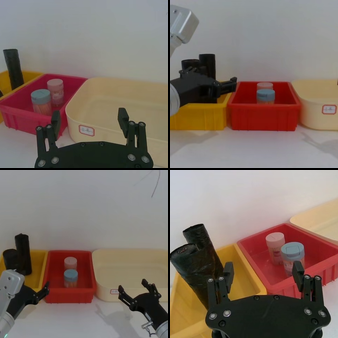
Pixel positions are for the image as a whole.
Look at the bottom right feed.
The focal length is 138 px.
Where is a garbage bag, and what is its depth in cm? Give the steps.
Pixel: (191, 271)
Edges: (187, 282), (215, 261)
Size in pixels = √((215 − 187)² + (282 − 261)²) = 35 px
Actual size ≈ 5.9 cm
Depth = focal length × actual size / size in pixels = 138 × 5.9 / 35 = 23.3 cm
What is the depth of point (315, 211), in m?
0.534
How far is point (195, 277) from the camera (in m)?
0.235
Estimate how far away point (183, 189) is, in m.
0.330
